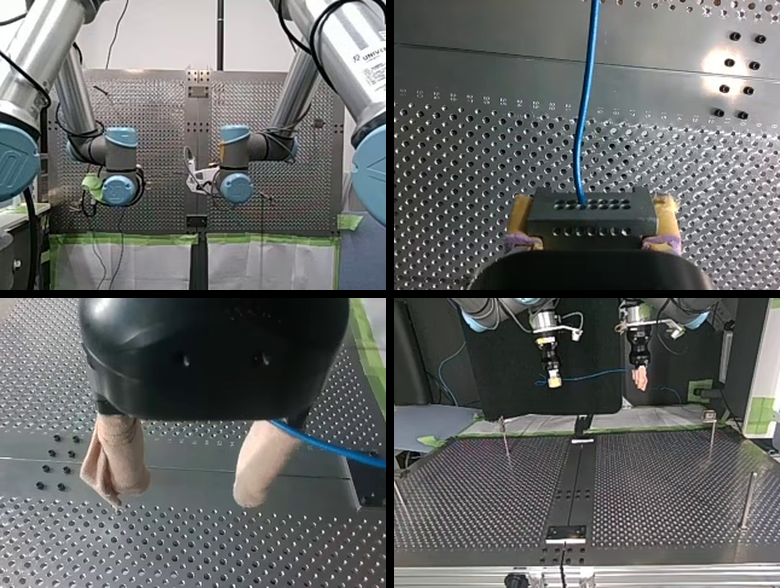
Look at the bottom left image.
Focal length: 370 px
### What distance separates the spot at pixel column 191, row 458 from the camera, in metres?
about 0.537 metres

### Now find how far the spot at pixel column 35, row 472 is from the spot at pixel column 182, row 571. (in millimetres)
about 249 millimetres

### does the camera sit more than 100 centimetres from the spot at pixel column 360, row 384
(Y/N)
N

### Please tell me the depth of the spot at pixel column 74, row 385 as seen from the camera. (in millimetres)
about 631 millimetres

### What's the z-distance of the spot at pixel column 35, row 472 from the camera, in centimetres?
about 50.6 centimetres

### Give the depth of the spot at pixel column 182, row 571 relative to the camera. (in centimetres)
about 43.5 centimetres

